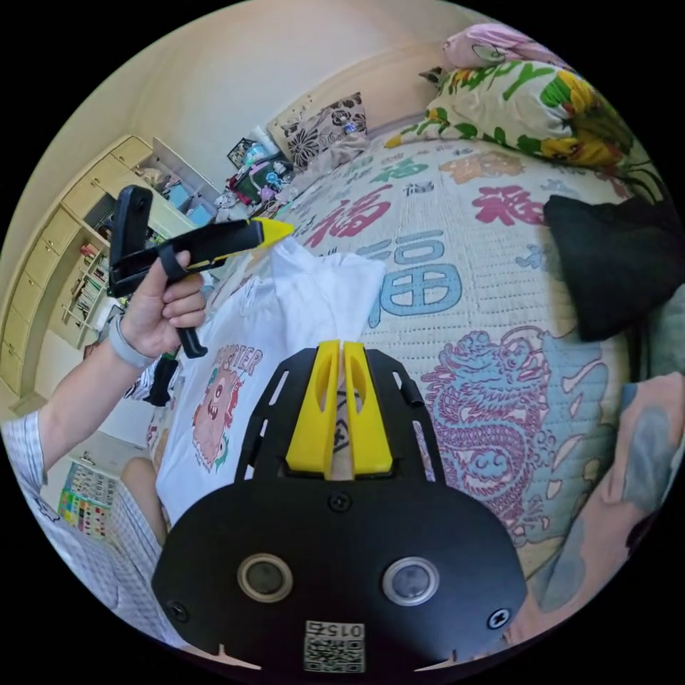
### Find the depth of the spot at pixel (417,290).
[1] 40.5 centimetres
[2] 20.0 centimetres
2

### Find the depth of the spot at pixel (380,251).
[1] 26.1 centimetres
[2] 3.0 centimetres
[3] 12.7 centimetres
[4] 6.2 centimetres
1

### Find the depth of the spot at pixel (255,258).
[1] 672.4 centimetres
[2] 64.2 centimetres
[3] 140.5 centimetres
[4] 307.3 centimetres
2

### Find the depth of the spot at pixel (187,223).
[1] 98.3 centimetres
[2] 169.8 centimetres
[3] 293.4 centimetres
2

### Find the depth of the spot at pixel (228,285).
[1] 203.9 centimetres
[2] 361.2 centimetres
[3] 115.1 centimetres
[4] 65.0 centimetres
4

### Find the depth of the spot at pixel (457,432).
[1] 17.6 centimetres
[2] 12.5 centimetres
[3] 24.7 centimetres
2

